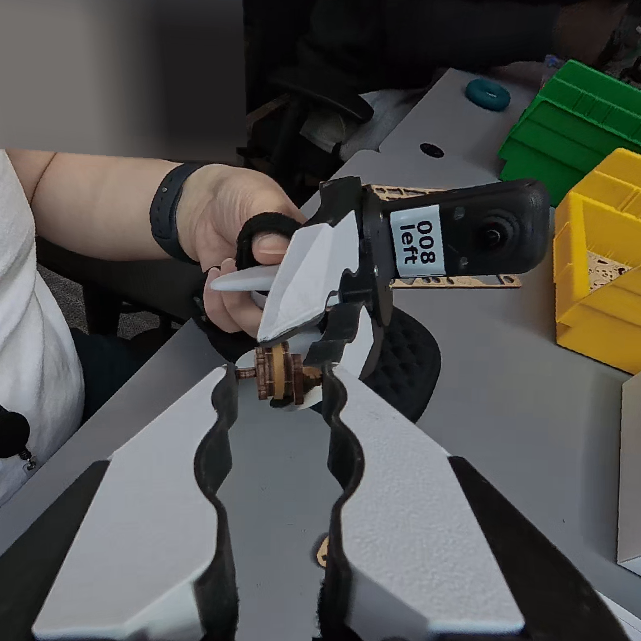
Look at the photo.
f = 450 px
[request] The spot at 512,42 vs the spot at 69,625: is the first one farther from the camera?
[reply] yes
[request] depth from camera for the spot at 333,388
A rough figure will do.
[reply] around 12 centimeters
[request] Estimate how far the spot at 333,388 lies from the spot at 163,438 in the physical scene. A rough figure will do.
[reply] around 5 centimeters
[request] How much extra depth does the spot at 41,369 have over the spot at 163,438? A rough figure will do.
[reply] around 22 centimeters
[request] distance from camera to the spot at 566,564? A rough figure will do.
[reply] around 7 centimeters
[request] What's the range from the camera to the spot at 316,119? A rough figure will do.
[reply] around 118 centimeters
